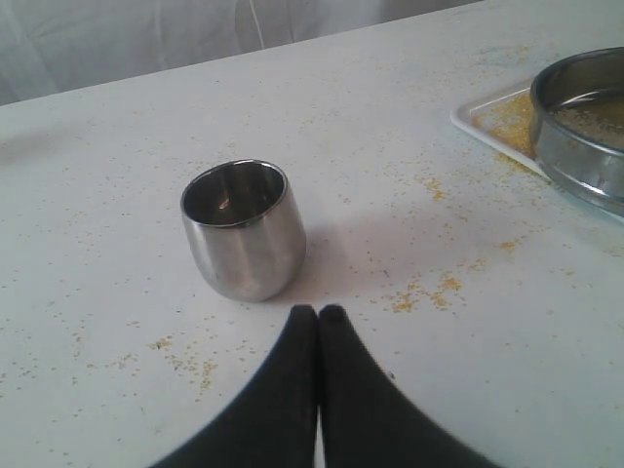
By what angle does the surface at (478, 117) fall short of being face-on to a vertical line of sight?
1°
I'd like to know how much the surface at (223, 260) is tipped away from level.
87°
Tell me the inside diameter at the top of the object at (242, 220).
0.060 metres
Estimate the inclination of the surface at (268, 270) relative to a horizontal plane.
89°
